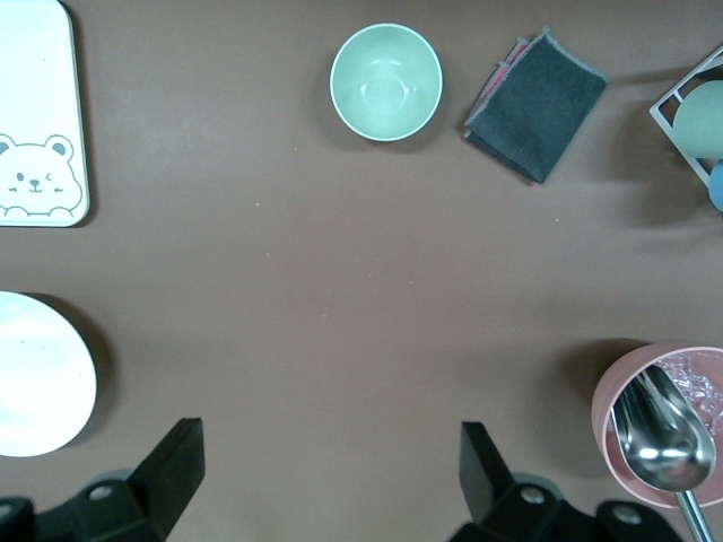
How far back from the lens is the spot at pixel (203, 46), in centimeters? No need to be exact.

51 centimeters

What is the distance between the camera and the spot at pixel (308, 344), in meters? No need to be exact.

0.57 meters

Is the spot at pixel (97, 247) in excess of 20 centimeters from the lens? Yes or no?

yes

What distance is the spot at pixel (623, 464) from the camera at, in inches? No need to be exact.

20 inches

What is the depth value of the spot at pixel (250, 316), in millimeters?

563 millimeters

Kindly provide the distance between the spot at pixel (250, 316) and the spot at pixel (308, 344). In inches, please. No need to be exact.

3 inches

